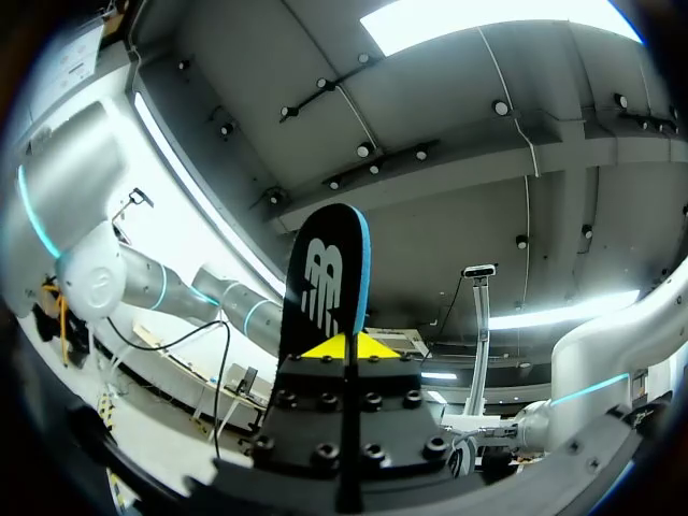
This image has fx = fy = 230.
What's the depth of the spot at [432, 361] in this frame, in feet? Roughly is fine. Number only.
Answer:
13
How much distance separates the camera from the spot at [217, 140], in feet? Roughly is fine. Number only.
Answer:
8
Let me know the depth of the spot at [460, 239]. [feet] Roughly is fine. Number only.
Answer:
8
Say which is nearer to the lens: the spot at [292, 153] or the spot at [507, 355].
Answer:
spot at [292, 153]
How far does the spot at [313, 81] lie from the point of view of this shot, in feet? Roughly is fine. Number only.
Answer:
6
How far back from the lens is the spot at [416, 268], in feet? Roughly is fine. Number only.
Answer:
10
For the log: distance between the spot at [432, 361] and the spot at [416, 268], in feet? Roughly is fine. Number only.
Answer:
8
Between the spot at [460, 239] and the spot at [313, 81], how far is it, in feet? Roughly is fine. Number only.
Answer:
8
